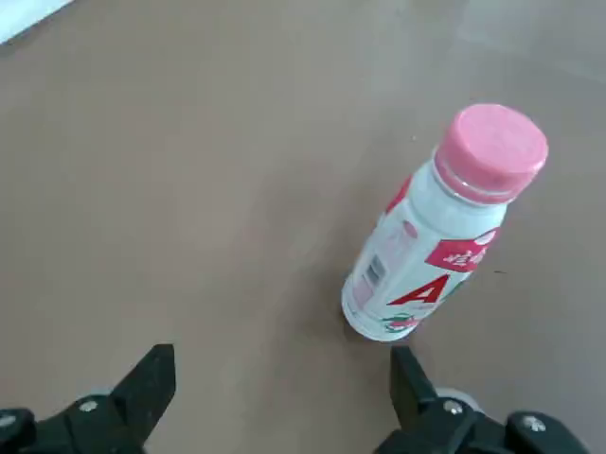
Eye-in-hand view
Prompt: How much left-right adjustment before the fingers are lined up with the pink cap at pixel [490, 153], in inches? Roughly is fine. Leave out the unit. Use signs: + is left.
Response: -3

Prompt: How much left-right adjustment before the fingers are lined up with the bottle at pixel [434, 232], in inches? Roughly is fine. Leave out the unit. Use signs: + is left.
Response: -3

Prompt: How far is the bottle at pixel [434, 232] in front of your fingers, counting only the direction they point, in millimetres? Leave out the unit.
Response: 25

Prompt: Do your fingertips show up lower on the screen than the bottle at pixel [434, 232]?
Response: yes

